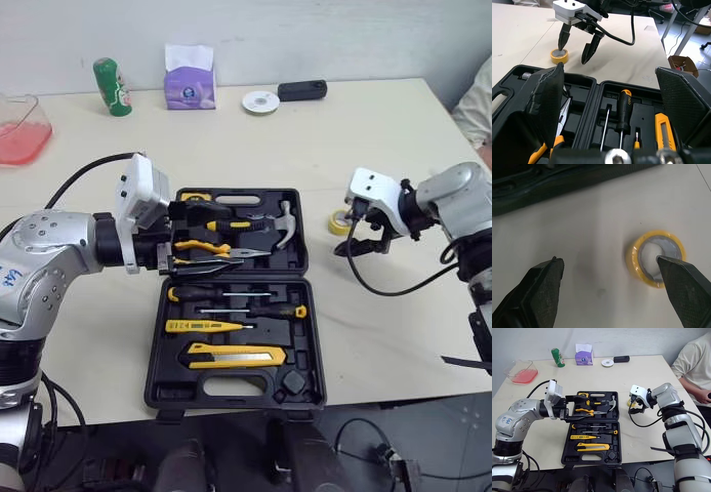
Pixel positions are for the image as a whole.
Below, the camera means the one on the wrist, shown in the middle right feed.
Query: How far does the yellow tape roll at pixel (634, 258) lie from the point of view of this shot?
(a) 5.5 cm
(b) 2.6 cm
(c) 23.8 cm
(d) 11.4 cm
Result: d
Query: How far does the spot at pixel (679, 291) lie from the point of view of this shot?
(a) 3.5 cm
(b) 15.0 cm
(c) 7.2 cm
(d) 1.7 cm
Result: c
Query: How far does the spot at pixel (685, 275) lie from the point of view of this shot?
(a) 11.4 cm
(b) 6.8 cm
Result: b
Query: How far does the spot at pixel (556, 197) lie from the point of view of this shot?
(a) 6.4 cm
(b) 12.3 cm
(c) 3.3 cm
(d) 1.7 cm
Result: b
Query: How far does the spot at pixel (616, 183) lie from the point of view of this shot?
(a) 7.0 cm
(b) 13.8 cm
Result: b
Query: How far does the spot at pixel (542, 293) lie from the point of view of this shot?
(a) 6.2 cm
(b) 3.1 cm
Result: a
